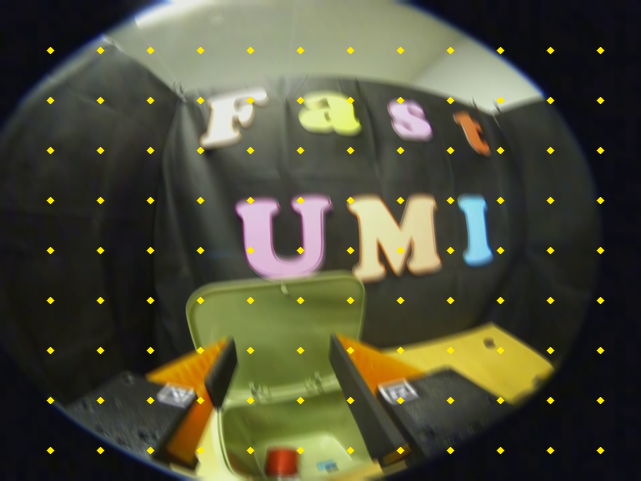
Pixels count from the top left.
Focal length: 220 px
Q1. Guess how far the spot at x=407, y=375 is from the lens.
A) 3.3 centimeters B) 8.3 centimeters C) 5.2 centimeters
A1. B

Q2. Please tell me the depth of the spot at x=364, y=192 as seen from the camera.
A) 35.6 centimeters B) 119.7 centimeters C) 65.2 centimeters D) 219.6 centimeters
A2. C

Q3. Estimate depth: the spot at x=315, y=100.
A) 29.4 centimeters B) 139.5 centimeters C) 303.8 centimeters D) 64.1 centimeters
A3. D

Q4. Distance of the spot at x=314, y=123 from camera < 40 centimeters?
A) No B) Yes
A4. A

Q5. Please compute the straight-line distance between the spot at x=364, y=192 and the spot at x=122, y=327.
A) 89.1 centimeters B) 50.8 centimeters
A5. A

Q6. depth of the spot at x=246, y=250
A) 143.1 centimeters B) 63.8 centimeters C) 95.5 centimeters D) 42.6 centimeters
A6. B

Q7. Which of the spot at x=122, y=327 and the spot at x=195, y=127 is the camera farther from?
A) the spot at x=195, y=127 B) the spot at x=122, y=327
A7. A

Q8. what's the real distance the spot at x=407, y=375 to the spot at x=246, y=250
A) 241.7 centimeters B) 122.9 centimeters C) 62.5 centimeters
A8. C

